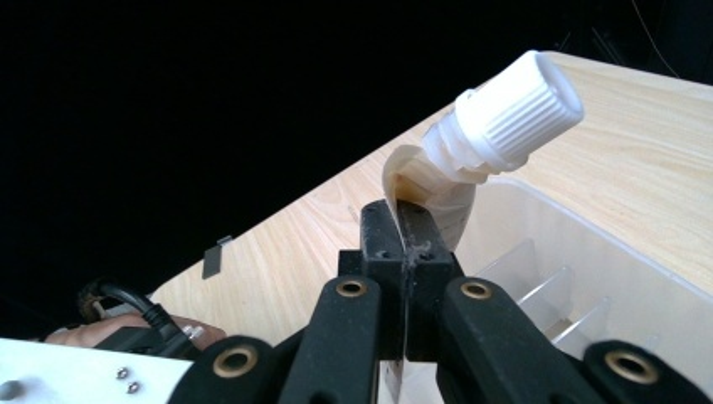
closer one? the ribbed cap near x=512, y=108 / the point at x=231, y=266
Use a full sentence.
In this photo, of the ribbed cap near x=512, y=108 and the point at x=231, y=266, the one closer to the camera is the ribbed cap near x=512, y=108.

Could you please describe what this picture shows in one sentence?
A black robotic gripper holds a translucent item with a white ribbed screw cap above a clear divided plastic container on a light wooden table.

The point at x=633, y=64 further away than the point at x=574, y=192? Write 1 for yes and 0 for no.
1

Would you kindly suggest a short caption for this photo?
Gripper holding a white-capped pouch

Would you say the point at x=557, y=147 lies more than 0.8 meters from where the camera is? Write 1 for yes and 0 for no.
0

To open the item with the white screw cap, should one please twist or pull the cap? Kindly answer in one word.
Twist

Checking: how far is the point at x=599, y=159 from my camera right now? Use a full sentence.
Seen from the camera, the point at x=599, y=159 lies at a depth of 0.337 meters.

